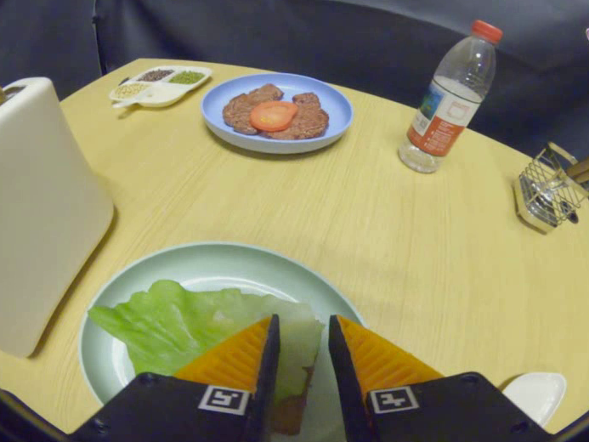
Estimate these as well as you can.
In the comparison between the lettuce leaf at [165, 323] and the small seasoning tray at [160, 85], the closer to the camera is the lettuce leaf.
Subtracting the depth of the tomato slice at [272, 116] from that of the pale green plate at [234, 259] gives -118mm.
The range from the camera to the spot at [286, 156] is 313mm.
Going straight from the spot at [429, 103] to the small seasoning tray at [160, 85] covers 413mm.
